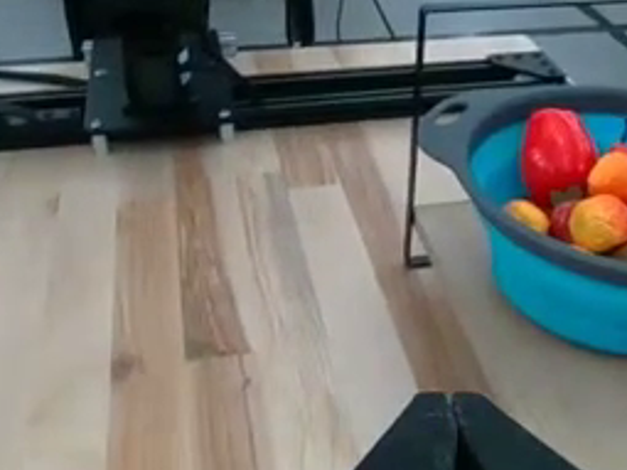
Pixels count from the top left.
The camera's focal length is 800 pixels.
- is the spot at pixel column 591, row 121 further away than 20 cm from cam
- Yep.
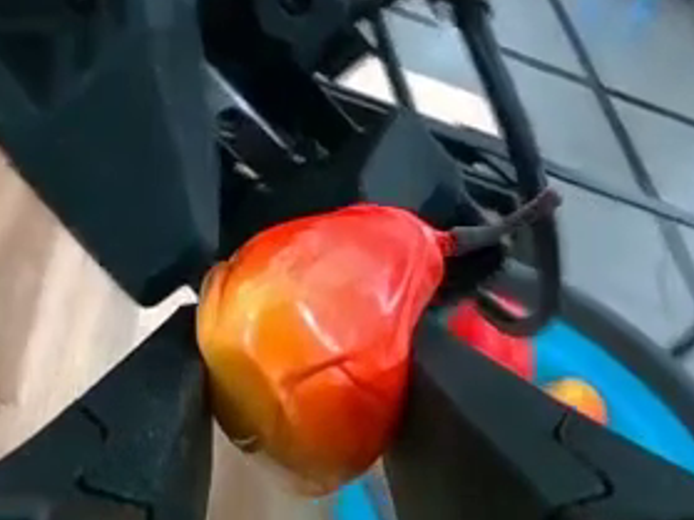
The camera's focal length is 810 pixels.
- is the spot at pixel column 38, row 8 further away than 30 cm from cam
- Nope.
